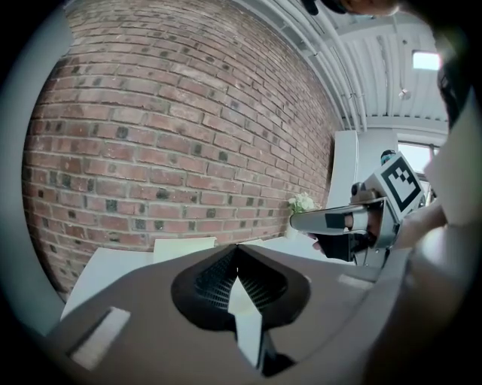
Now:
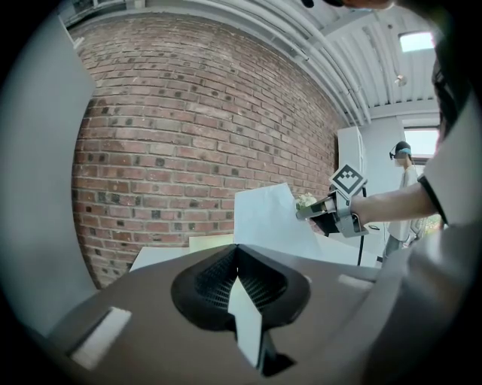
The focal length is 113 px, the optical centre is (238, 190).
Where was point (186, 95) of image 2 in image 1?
[174, 56]
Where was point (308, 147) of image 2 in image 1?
[307, 142]
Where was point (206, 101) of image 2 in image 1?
[198, 65]
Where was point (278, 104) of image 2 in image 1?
[281, 89]
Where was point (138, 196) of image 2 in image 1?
[91, 179]
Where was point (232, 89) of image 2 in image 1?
[232, 59]
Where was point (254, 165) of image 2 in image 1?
[249, 151]
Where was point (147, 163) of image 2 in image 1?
[106, 134]
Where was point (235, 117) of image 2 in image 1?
[231, 89]
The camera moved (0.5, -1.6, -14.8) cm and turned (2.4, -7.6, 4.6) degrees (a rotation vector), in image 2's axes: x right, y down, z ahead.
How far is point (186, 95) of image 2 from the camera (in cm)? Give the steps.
Match in image 1: (174, 56)
Lens distortion: too large to triangulate
Estimated depth ≈ 44.3 cm
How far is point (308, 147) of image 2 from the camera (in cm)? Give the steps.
Match in image 1: (307, 142)
Lens distortion: too large to triangulate
Estimated depth ≈ 88.6 cm
